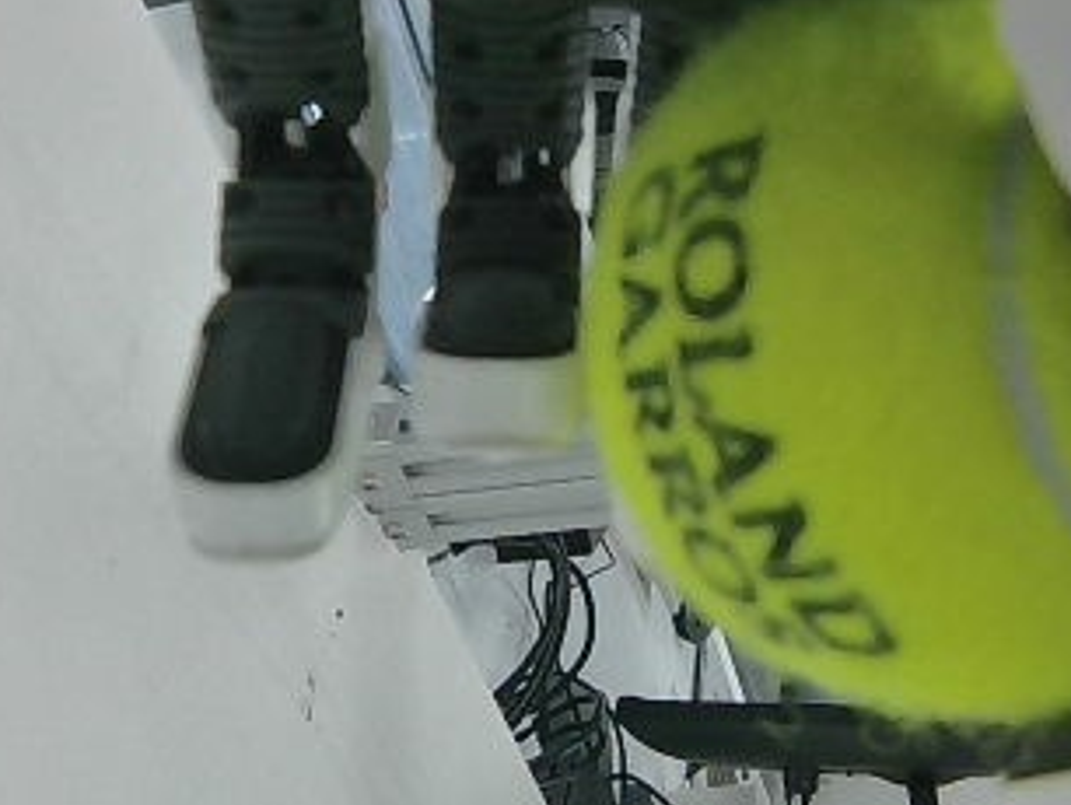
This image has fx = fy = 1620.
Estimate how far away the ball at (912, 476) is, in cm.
12.2
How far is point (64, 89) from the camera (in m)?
0.53
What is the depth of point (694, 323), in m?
0.12
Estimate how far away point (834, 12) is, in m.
0.10
